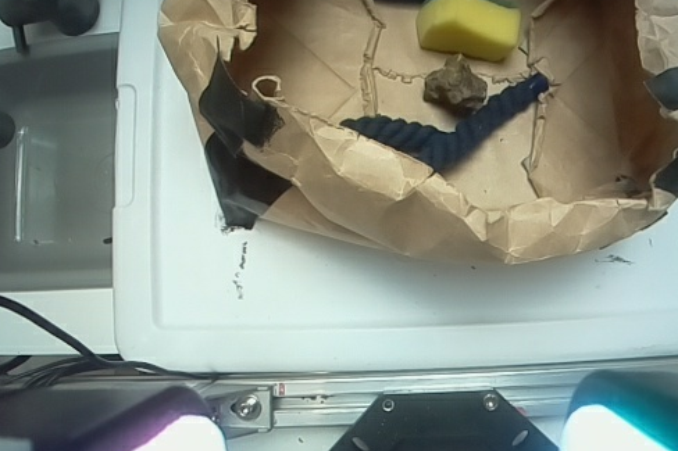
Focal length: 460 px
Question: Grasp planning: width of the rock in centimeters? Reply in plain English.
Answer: Maybe 2.8 centimeters.

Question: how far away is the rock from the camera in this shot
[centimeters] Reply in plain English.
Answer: Maybe 27.5 centimeters.

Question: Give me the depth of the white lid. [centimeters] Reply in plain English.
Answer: 28.5 centimeters from the camera.

